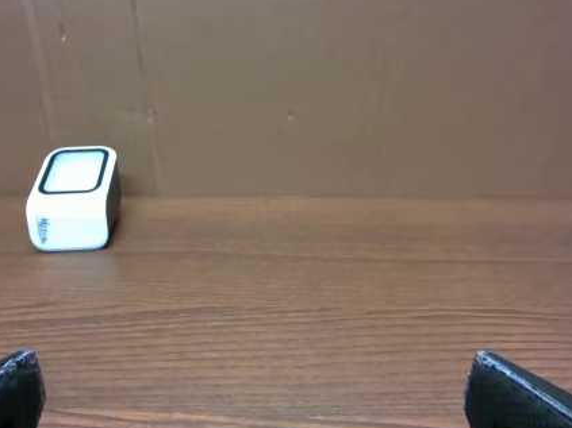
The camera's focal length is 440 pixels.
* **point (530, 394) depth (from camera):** 0.077 meters
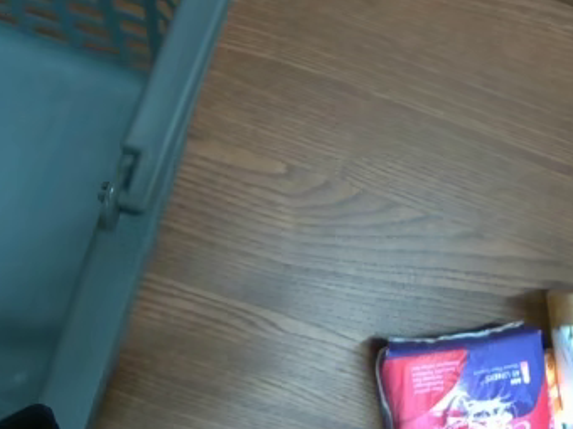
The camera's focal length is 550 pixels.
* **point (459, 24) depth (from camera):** 0.515 meters
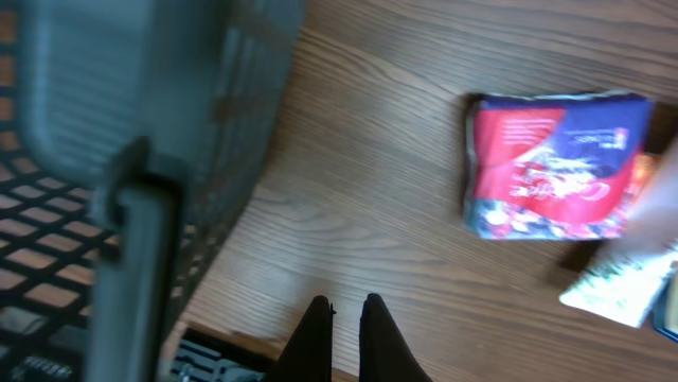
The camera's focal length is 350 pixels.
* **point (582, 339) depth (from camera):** 0.387 meters
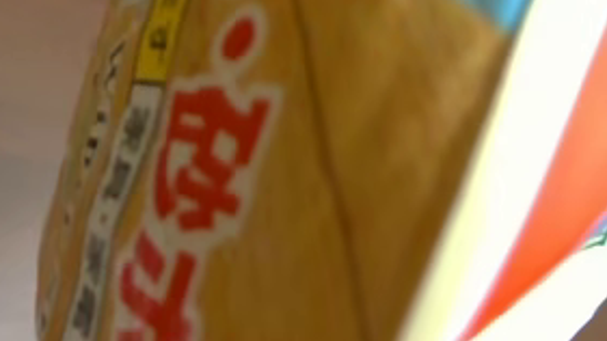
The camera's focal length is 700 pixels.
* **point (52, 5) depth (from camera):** 0.542 meters
